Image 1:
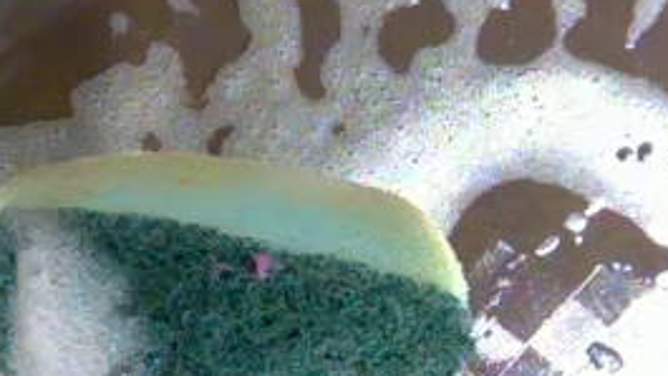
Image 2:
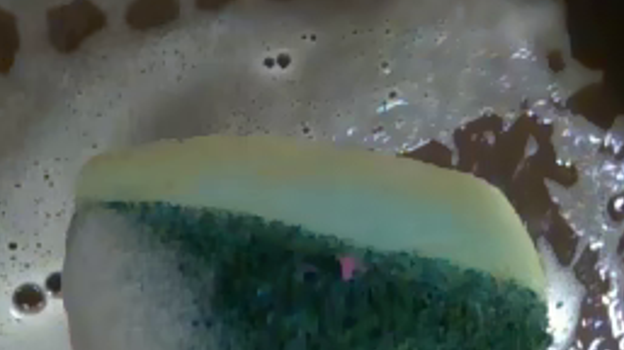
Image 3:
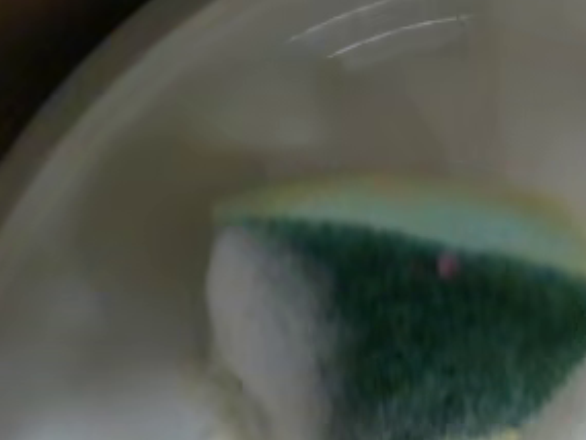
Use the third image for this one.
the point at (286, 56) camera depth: 10.3 cm.
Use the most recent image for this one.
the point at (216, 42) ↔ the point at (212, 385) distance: 5.0 cm.
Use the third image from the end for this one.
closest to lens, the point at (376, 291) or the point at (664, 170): The point at (376, 291).
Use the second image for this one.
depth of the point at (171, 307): 9.0 cm.
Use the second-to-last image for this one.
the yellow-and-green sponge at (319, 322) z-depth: 8.9 cm.
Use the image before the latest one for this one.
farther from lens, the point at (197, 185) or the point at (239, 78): The point at (239, 78).
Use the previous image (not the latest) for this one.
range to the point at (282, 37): 20.1 cm.
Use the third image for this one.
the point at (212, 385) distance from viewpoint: 10.1 cm.
